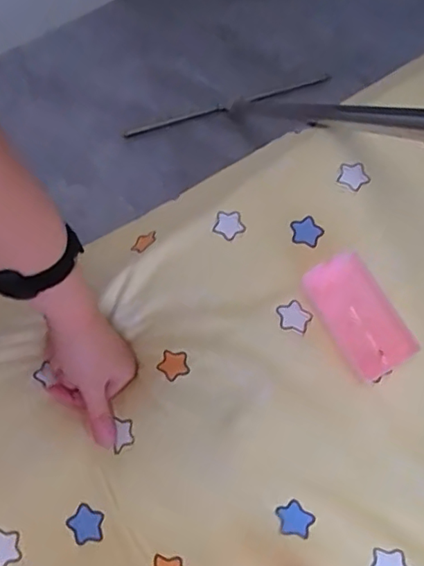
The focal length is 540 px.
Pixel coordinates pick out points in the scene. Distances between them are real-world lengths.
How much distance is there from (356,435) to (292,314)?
0.395 feet

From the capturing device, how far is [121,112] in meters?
1.171

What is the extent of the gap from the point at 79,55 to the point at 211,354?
34.16 inches

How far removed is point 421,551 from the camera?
0.427 metres

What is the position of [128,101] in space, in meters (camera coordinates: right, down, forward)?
(-0.173, -0.383, 1.173)

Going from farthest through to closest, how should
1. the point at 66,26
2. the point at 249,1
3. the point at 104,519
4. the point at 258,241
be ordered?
the point at 249,1, the point at 66,26, the point at 258,241, the point at 104,519

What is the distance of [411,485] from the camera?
0.446 metres

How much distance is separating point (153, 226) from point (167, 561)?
0.310 meters

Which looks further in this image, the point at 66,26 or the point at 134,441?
the point at 66,26

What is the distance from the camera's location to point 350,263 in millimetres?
474

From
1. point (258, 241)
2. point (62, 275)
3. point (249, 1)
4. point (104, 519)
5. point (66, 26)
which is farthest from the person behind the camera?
point (249, 1)

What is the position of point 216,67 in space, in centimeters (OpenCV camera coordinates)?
(1.3, -47.4, 120.5)

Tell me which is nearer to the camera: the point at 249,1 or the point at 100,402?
the point at 100,402

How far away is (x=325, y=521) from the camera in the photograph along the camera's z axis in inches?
17.46

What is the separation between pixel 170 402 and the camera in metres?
0.499

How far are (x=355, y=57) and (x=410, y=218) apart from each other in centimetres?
75.7

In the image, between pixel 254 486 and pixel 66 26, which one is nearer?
pixel 254 486

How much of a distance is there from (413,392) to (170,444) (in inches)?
8.68

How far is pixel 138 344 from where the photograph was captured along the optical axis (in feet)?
1.767

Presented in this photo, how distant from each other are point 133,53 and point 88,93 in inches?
5.87

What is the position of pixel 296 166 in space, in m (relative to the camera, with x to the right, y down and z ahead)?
(0.086, -0.116, 0.541)

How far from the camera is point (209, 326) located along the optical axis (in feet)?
1.700

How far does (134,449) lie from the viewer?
19.39 inches
